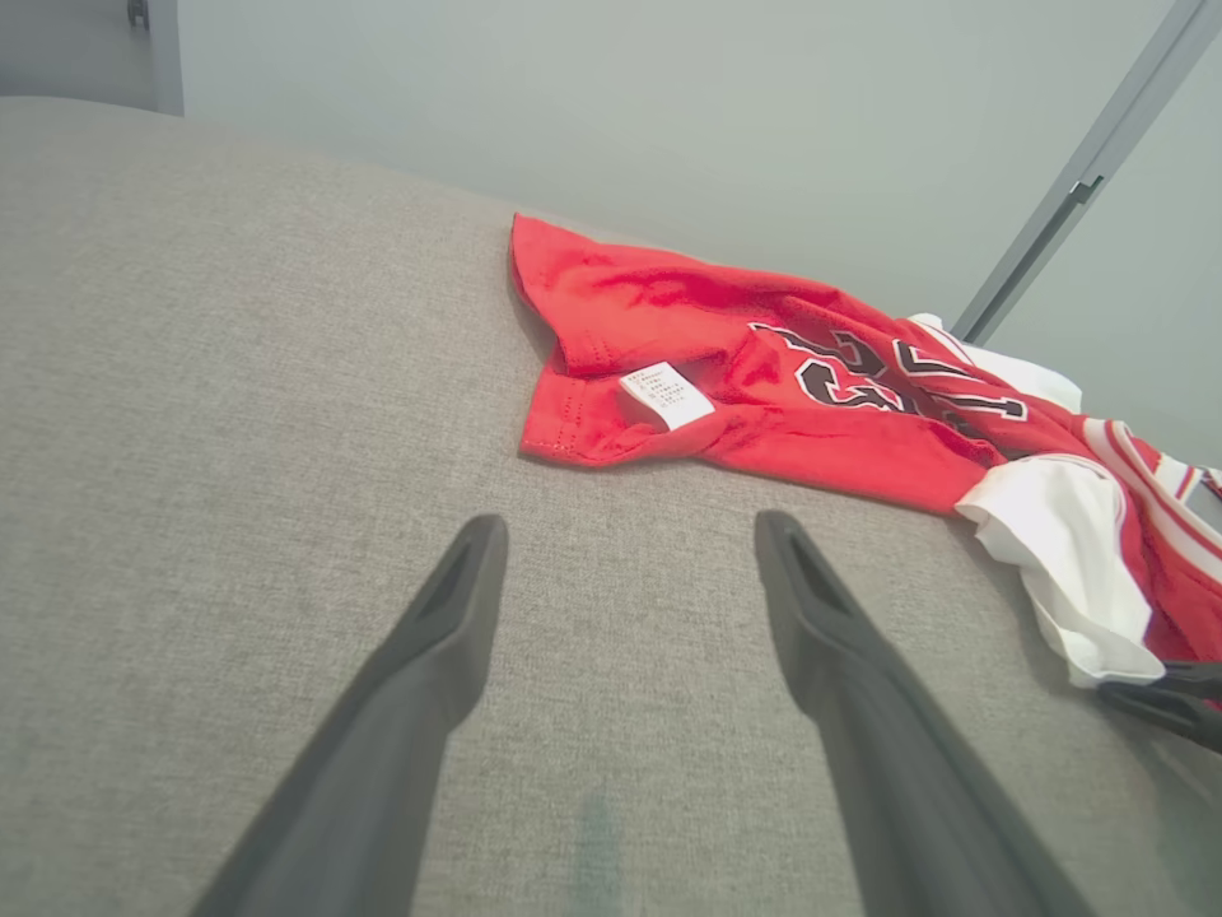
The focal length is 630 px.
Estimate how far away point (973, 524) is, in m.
0.277
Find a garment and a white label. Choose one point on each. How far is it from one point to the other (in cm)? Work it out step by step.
Garment: at (864, 412), depth ~ 28.1 cm
White label: at (656, 383), depth ~ 24.4 cm
Difference across the image ~ 9.4 cm
Depth difference = 28.1 - 24.4 = 3.7 cm
Distance = sqrt(difference across the image**2 + depth difference**2) = sqrt(9.4**2 + 3.7**2) = 10.1 cm
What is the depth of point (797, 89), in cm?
65.2
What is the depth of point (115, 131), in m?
0.328
